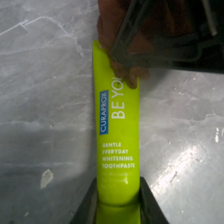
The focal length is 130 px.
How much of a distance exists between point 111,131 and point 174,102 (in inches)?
2.60

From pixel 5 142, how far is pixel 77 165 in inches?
2.41

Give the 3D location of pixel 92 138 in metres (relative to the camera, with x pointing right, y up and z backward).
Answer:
(-0.016, -0.021, -0.107)

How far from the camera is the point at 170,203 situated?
9.5 cm

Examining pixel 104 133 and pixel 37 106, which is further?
pixel 37 106

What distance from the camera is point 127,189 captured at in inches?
3.14

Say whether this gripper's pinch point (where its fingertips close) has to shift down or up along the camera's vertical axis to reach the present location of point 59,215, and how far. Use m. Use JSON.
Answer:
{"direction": "down", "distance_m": 0.021}

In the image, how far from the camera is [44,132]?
109mm

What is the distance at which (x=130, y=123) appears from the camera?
0.09m

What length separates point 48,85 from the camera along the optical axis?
0.12 metres

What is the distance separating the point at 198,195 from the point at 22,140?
0.487 ft

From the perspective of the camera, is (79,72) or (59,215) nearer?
(59,215)

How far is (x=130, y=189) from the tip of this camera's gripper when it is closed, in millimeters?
15

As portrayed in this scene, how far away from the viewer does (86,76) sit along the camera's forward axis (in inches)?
4.66

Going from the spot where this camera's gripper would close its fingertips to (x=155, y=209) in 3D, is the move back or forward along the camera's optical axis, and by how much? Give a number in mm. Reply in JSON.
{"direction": "back", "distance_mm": 29}

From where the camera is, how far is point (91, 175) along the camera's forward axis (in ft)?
0.33

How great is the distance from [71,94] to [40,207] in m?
0.09

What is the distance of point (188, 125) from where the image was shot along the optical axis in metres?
0.11

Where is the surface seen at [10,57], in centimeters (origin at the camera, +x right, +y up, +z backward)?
(-9.4, 4.8, -12.4)

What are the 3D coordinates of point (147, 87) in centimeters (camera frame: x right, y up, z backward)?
(3.4, 2.2, -11.5)

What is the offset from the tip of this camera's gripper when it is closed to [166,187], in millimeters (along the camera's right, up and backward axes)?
(36, -6, -2)

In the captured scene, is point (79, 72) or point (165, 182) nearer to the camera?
point (165, 182)

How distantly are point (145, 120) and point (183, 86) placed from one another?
0.162 feet

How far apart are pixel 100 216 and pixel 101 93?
0.255 feet

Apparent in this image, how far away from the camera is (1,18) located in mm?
134
